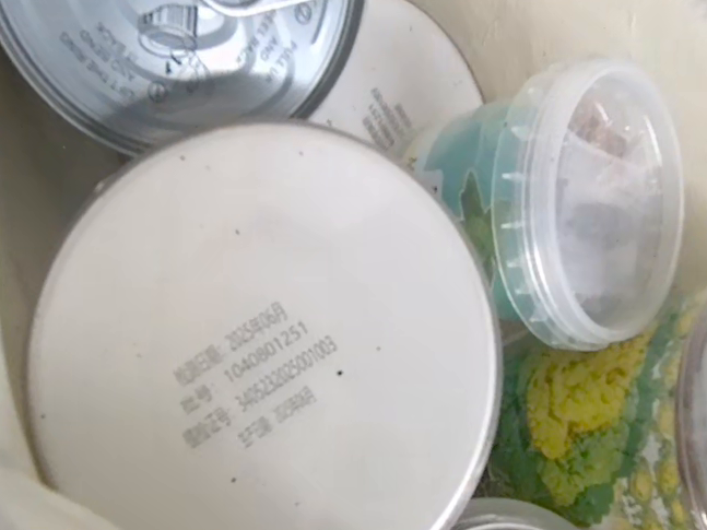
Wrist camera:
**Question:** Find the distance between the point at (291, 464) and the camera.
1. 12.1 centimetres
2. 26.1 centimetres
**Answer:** 1. 12.1 centimetres

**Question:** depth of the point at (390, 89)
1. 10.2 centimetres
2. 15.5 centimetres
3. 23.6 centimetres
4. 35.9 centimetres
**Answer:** 3. 23.6 centimetres

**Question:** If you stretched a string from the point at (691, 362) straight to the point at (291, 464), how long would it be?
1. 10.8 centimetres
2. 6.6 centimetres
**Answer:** 1. 10.8 centimetres

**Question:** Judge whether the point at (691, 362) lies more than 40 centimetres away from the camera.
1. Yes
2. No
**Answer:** 2. No

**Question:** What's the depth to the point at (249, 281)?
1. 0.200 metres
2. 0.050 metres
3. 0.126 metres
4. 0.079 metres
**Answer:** 3. 0.126 metres

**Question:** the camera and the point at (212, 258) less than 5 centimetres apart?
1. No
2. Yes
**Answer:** 1. No

